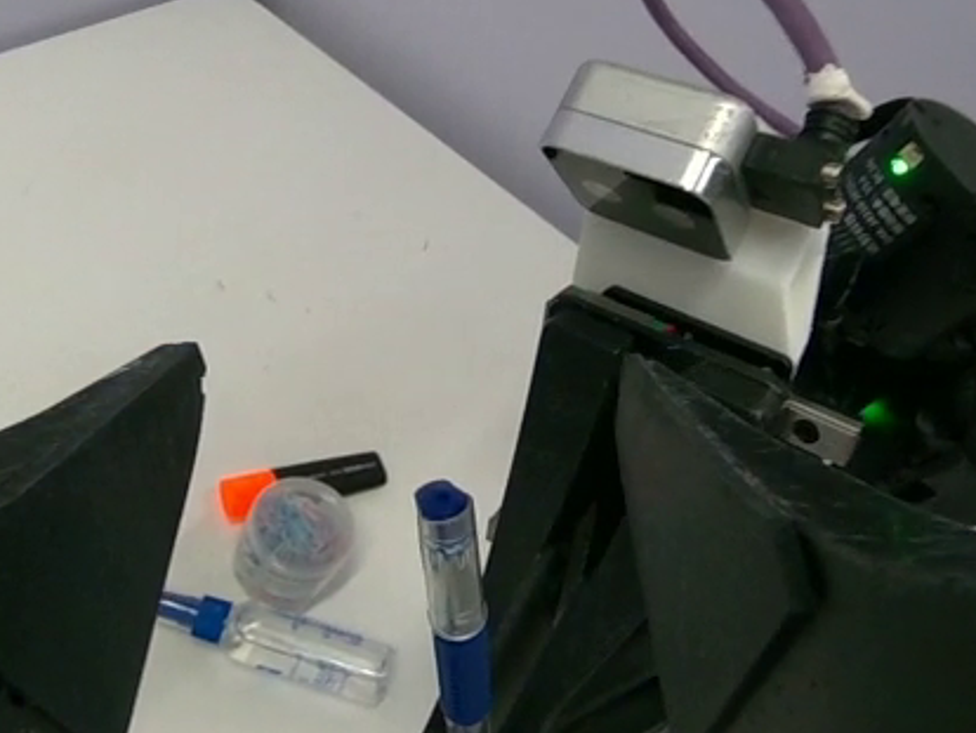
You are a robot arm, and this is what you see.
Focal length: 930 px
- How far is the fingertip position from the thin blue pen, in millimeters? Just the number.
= 26
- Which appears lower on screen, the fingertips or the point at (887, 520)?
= The point at (887, 520)
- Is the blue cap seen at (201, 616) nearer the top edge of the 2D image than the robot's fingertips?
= No
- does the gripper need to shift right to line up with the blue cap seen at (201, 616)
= No
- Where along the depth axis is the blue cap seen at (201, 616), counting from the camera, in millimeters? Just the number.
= 485
